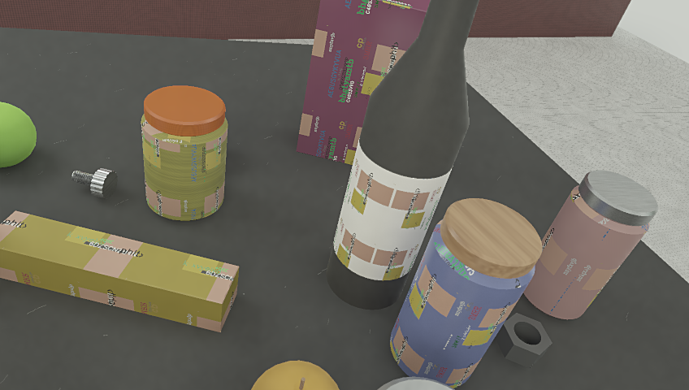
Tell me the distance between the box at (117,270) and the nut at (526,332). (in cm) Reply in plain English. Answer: The distance of the box at (117,270) from the nut at (526,332) is about 35.6 cm.
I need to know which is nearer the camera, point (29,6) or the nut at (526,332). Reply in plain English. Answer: For point (29,6) versus the nut at (526,332), closer to the camera is the nut at (526,332).
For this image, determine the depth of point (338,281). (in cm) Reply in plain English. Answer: The distance between the lens and point (338,281) is 43.8 cm.
